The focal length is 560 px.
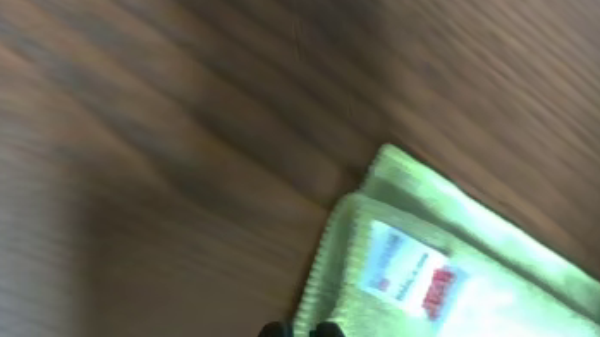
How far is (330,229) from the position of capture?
0.183 m

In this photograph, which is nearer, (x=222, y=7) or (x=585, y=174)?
(x=222, y=7)

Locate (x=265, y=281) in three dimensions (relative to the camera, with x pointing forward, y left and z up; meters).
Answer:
(0.173, 0.011, -0.035)

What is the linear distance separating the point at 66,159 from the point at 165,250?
3.7 centimetres

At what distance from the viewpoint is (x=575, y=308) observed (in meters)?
0.228

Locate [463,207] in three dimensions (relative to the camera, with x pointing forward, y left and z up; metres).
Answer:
(0.207, -0.060, -0.014)

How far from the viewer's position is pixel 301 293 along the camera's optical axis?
178 mm

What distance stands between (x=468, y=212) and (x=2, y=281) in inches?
6.05

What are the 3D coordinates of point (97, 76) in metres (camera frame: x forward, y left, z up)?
(0.154, 0.056, 0.026)

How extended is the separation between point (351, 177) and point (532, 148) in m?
0.086

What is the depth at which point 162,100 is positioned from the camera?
161 millimetres

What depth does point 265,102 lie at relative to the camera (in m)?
0.176

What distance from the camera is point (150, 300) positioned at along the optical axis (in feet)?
0.518

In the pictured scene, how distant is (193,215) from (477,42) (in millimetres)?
128

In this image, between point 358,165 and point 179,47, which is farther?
point 358,165

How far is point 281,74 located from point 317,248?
0.187ft

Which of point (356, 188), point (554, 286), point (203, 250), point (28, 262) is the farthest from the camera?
point (554, 286)

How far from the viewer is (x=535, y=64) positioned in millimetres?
229

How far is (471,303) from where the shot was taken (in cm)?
19.4

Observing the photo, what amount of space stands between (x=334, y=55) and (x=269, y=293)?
3.16 inches

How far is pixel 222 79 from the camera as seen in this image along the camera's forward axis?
0.556 feet

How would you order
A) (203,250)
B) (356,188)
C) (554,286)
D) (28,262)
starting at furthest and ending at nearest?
(554,286)
(356,188)
(203,250)
(28,262)
